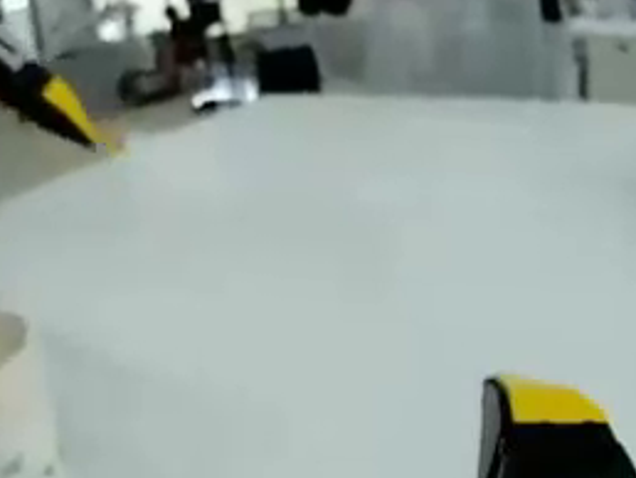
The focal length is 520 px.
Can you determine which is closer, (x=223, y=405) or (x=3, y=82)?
(x=3, y=82)

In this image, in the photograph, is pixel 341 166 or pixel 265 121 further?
pixel 265 121

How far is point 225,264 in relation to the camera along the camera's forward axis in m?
0.52

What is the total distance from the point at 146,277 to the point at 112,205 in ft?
0.79

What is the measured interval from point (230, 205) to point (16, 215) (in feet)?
1.07

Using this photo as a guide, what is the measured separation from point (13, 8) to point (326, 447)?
5.82m

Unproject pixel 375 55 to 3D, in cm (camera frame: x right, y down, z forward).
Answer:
(15.9, -44.7, 125.2)

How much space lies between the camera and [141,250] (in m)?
0.56

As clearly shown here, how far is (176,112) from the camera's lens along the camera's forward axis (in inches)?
194.39

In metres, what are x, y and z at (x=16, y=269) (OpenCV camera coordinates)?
(-0.334, 0.044, 0.519)

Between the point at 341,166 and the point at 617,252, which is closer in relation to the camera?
the point at 617,252

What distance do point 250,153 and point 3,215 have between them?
0.42 m

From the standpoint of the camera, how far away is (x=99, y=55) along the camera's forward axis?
4.91m

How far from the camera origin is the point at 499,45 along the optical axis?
1.10m

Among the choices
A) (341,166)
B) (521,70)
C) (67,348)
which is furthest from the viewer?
(521,70)

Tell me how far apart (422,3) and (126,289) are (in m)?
1.01

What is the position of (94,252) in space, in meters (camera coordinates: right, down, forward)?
(-0.249, 0.020, 0.554)

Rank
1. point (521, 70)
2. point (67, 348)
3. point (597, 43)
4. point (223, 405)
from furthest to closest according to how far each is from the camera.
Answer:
point (597, 43) > point (521, 70) > point (67, 348) > point (223, 405)

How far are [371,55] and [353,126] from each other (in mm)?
367

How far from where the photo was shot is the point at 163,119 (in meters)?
4.74

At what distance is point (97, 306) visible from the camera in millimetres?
450

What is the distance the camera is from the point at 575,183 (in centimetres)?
63.0

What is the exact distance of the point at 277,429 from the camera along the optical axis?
31.6 centimetres
